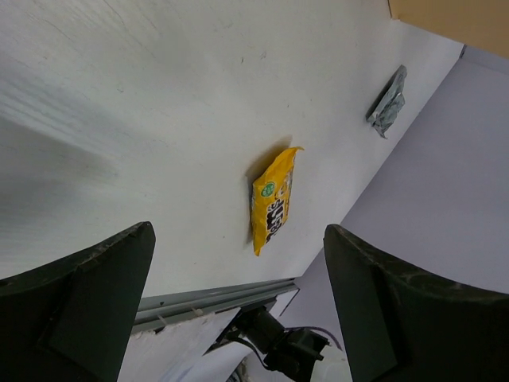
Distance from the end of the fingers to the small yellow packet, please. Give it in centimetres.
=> 14.1 centimeters
